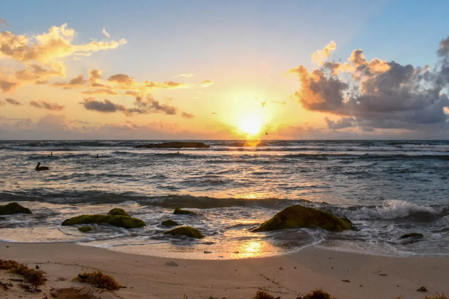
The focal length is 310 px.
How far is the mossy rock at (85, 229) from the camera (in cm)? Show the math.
Edges: (78, 230), (91, 227)
Actual size ≈ 36.0 cm
Apparent size = √((91 - 78)² + (230 - 227)²) = 13 px
Distance = focal length × actual size / apparent size = 310 × 36.0 / 13 = 858.5 cm
